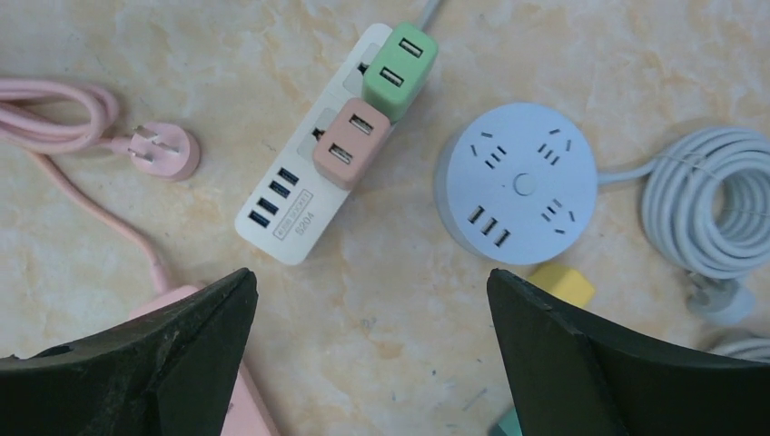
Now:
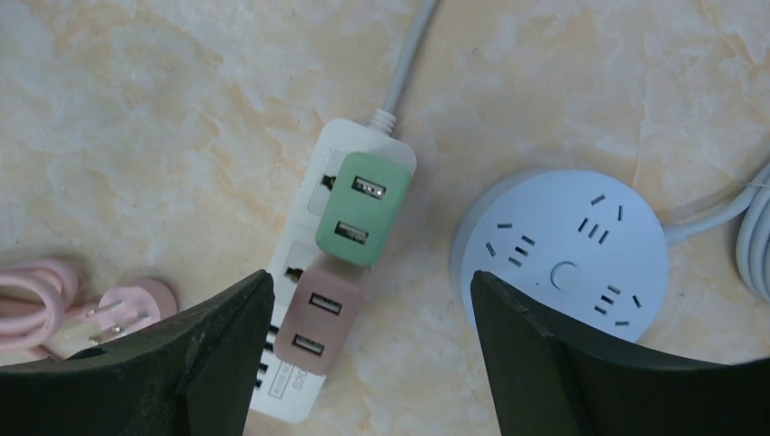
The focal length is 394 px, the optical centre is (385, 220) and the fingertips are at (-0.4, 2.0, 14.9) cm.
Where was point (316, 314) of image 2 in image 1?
[352, 131]
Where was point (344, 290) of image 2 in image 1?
[377, 117]
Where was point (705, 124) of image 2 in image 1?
[629, 110]
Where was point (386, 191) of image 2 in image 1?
[422, 53]
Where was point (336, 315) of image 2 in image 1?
[367, 135]
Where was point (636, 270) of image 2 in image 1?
[574, 192]
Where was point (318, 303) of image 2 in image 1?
[355, 124]
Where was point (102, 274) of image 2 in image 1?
[137, 116]
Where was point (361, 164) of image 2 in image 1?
[408, 29]
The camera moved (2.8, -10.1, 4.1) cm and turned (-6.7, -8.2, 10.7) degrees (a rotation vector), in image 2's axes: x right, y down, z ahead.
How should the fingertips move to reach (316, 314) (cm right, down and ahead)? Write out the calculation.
Same point in image 1: (352, 131)
Lens distortion: small
Corrected for the turn = (352, 131) rotated by (6.7, 8.2, -10.7) degrees = (387, 84)
Shift in y = 84 − 314 = -230 px
Pixels from centre = 84 − 220 = -136 px
Depth = (focal length × move down − pixels from centre × move ahead) / shift = (394 × (-10.1) − (-136) × 4.1) / (-230) = (-3979.4 − (-557.6)) / (-230) = -3421.8 / (-230) = 14.9 cm
Right of the camera = (x − centre x) × depth / focal length = (316 − 385) × 14.9 / 394 = -2.6 cm
Down from the camera = (y − centre y) × depth / focal length = (314 − 220) × 14.9 / 394 = 3.6 cm
From the fingertips = (right, down, depth) − fingertips = (-2.6, 3.6, 14.9) − (-0.4, 2.0, 14.9) = (-2.2, 1.6, 0.0) cm
If I closed now, would that point be between the fingertips? maybe
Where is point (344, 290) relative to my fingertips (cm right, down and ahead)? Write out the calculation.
Same point in image 1: (377, 117)
Lens distortion: small
Corrected for the turn = (377, 117) rotated by (6.7, 8.2, -10.7) degrees = (410, 64)
Shift in y = 64 − 290 = -226 px
Pixels from centre = 64 − 220 = -156 px
Depth = (focal length × move down − pixels from centre × move ahead) / shift = (394 × (-10.1) − (-156) × 4.1) / (-226) = (-3979.4 − (-639.6)) / (-226) = -3339.8 / (-226) = 14.8 cm
Right of the camera = (x − centre x) × depth / focal length = (344 − 385) × 14.8 / 394 = -1.5 cm
Down from the camera = (y − centre y) × depth / focal length = (290 − 220) × 14.8 / 394 = 2.6 cm
From the fingertips = (right, down, depth) − fingertips = (-1.5, 2.6, 14.8) − (-0.4, 2.0, 14.9) = (-1.1, 0.6, -0.1) cm
If I closed now, would that point be between the fingertips? yes
